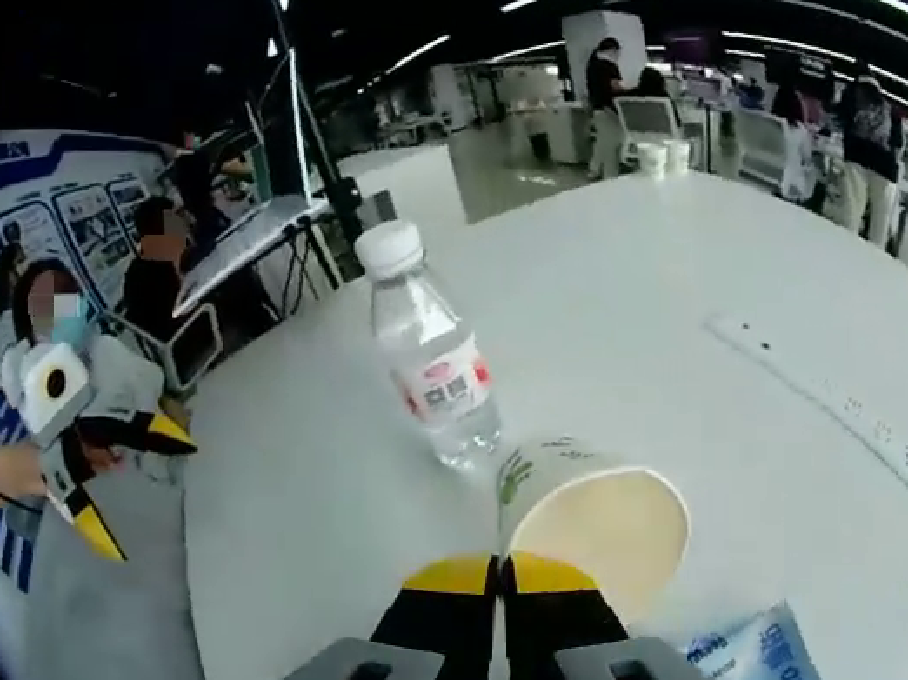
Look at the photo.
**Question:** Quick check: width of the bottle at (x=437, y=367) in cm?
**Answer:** 4.7 centimeters

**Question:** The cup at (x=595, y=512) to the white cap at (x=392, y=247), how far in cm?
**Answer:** 13.8 centimeters

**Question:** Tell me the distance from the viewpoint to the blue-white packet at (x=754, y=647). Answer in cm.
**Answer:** 12.8 centimeters

